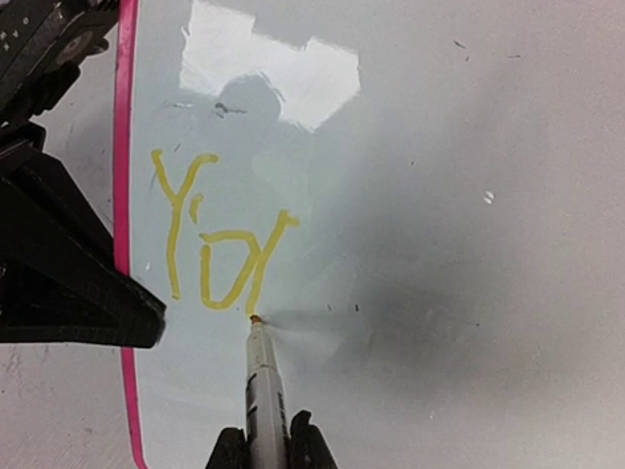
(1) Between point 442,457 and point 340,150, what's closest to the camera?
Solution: Point 340,150.
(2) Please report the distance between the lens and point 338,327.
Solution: 0.158m.
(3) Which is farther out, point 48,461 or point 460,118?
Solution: Point 48,461.
